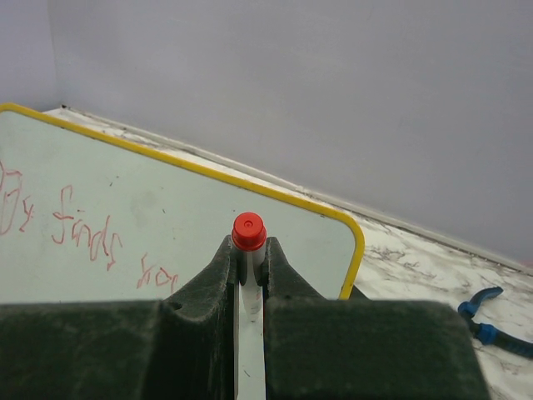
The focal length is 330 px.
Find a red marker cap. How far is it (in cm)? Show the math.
Position in the image: (248, 233)
Opposite edges: (249, 212), (249, 251)
Size in the image = 251 - 212 = 39 px
Physical size ~ 1.3 cm
Distance = focal length * physical size / size in the image = 330 * 1.3 / 39 = 11.0 cm
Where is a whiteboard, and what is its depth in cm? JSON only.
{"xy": [110, 218], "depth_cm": 23.0}
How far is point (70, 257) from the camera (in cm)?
23.2
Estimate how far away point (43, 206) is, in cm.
23.8
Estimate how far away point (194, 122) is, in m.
0.693
